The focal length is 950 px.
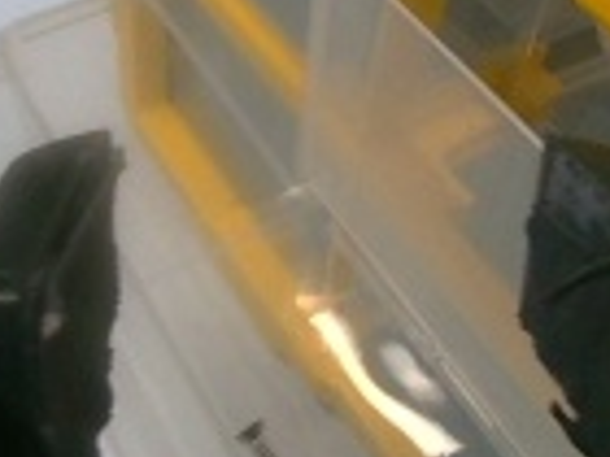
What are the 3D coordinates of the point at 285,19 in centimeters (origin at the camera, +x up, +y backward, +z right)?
(4.3, -19.4, -0.4)

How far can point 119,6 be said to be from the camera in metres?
0.164

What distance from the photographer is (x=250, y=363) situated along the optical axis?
342 millimetres

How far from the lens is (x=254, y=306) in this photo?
1.060 feet

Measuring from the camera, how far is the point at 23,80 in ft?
0.495

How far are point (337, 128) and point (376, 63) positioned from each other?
0.032 metres

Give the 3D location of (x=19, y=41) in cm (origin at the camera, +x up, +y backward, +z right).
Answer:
(3.1, -15.4, -4.8)

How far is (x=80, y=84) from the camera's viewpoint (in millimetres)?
170

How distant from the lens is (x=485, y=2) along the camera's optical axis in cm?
20.3

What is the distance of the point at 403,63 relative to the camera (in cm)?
17.8

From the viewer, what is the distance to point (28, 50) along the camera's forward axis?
0.156 meters
